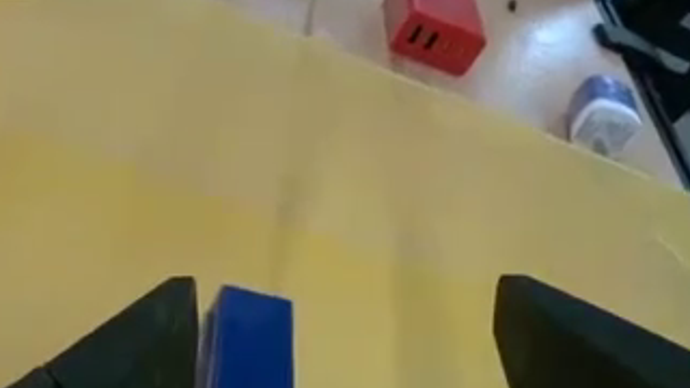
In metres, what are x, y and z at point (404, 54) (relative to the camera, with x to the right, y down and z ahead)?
(0.030, -0.073, 0.372)

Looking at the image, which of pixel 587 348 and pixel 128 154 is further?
pixel 128 154

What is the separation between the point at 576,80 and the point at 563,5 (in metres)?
0.112

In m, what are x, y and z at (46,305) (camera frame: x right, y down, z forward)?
(-0.083, 0.031, 0.188)

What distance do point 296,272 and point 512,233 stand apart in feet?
0.260

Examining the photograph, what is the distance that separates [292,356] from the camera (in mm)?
132

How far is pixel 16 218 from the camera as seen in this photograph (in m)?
0.201

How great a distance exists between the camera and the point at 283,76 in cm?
21.4

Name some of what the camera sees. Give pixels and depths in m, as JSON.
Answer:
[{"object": "blue timer", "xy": [244, 380], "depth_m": 0.124}, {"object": "yellow bin", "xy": [449, 248], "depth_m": 0.261}]

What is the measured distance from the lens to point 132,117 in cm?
22.0

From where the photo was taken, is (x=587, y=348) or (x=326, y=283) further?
(x=326, y=283)

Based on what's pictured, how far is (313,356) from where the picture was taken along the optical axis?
0.218 meters

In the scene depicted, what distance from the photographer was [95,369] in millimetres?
73

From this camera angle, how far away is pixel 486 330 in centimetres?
26.0

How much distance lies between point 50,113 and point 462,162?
136 mm

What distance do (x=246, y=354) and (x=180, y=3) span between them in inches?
4.48

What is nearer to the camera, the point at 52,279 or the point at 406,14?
the point at 52,279

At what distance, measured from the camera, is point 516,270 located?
26.6cm
